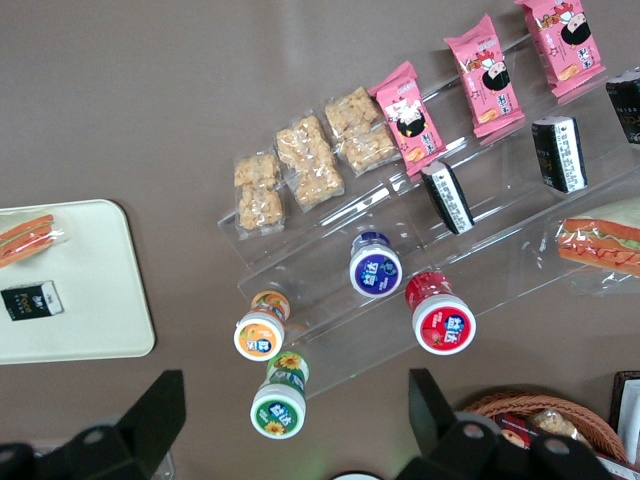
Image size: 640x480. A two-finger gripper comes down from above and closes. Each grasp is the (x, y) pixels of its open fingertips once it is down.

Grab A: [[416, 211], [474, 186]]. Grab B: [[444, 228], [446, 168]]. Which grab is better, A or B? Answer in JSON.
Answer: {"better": "A", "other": "finger_hits_object"}

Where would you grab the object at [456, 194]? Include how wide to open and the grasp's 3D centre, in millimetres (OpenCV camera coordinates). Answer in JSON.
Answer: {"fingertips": [[423, 206], [466, 186]], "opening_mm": 51, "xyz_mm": [136, -50, 436]}

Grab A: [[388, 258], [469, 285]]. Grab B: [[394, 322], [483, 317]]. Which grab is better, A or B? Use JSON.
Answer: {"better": "B", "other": "slips"}

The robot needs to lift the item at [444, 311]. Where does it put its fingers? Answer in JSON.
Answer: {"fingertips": [[402, 328], [475, 297]]}

